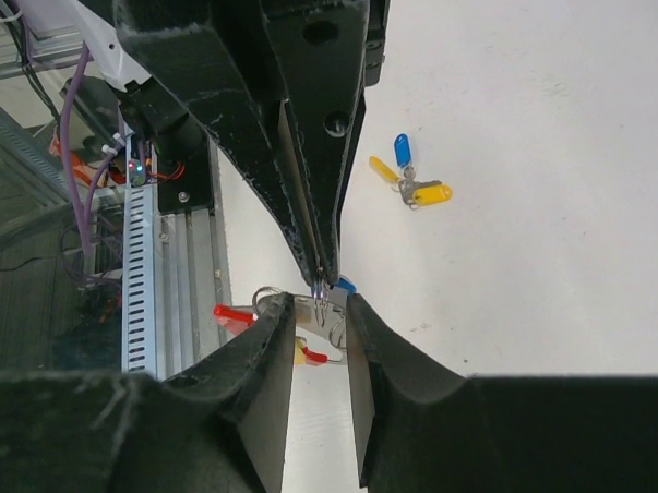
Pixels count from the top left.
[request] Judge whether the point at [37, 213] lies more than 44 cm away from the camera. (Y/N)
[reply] Y
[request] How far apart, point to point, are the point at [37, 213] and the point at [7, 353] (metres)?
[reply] It comes to 0.425 m.
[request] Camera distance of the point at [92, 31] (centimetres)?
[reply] That's 39.1 cm.
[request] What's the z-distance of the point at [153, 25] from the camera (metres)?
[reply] It's roughly 0.087 m from the lens.
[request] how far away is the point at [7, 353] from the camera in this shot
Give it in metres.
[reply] Roughly 1.118 m.
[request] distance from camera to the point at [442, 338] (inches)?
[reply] 17.5 in from the camera.
